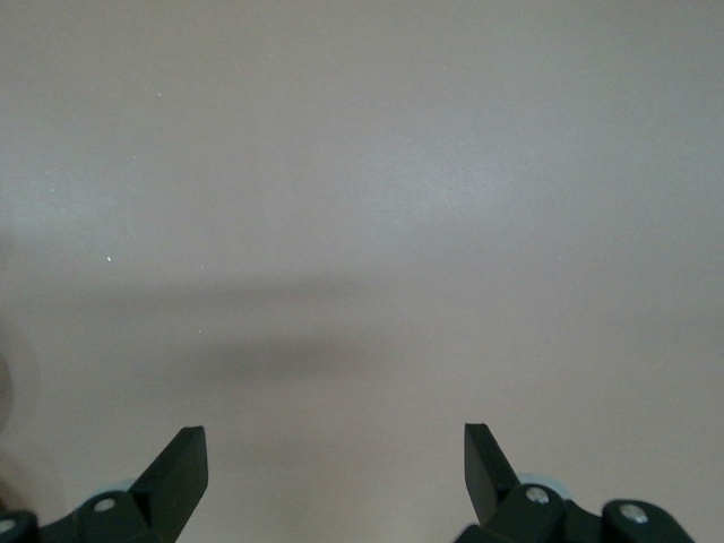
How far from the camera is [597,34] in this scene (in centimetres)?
50.7

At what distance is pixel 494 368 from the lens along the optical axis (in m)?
0.554

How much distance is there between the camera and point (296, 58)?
519 mm

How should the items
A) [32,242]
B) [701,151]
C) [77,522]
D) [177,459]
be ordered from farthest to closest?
1. [32,242]
2. [701,151]
3. [177,459]
4. [77,522]

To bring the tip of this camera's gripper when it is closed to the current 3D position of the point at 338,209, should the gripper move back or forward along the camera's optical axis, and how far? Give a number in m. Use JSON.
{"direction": "forward", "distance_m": 0.373}

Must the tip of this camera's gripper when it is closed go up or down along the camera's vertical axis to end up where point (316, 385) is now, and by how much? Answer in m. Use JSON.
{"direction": "down", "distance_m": 0.084}

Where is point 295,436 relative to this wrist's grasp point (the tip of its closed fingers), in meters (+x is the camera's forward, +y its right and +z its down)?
(0.407, -0.079, 0.153)

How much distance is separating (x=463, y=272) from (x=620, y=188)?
8.42 inches

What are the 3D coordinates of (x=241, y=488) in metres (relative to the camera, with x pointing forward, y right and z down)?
(0.580, -0.165, 0.287)

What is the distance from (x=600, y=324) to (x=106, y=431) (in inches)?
25.76

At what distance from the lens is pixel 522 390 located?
55.6 centimetres

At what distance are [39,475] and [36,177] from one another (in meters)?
0.396

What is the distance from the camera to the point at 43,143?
537 millimetres

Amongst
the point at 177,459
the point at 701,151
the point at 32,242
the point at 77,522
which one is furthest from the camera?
the point at 32,242

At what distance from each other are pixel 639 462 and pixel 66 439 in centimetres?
75.6

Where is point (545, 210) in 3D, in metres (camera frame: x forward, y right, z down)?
(0.531, 0.220, -0.076)

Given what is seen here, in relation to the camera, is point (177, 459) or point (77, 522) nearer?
point (77, 522)

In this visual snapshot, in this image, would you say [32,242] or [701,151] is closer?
[701,151]

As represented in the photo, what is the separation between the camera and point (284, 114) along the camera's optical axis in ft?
1.727

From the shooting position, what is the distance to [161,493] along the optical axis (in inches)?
4.56

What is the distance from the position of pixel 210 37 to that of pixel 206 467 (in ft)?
1.716

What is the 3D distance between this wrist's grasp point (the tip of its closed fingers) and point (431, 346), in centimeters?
40.2

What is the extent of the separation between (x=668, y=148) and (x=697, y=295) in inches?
7.27

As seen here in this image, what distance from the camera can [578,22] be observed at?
0.506 metres

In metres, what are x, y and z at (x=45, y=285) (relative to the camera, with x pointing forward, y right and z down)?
(0.557, -0.410, 0.016)

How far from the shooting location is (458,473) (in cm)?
57.0
